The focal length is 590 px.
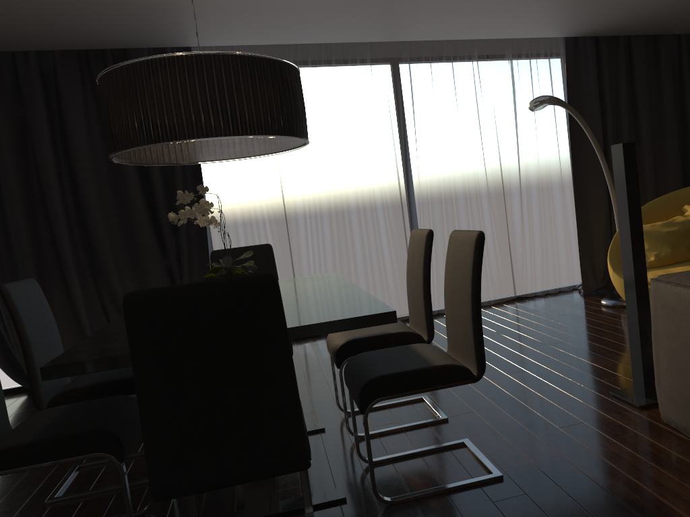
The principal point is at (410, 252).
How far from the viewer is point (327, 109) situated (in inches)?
211

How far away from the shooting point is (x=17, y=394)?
4.60 metres

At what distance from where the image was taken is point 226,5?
3793 millimetres

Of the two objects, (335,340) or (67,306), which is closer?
(335,340)

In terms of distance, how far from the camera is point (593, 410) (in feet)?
9.44

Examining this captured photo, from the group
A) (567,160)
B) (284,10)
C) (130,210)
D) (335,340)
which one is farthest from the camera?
(567,160)

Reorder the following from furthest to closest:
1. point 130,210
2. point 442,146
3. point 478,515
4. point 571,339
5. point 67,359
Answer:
1. point 442,146
2. point 130,210
3. point 571,339
4. point 478,515
5. point 67,359

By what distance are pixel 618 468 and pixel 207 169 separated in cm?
405

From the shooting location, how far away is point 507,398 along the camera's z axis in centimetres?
319

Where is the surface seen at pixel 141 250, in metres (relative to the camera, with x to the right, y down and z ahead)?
(-2.14, -0.02, 4.72)

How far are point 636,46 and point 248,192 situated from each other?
408 centimetres

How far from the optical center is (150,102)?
2.10 meters

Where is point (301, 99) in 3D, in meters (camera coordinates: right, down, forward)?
(-0.45, -0.64, 2.47)

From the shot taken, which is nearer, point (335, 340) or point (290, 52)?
point (335, 340)

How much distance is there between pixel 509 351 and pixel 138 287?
2974 millimetres

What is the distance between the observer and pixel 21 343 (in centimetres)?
250

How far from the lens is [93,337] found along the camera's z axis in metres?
2.10

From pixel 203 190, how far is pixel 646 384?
224 cm

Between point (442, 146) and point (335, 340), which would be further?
point (442, 146)

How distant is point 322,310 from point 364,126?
3.69m

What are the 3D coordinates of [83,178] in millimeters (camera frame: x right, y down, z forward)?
(-2494, -565, 4531)

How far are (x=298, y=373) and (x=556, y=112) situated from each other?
3850 millimetres

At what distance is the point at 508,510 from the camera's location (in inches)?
81.1
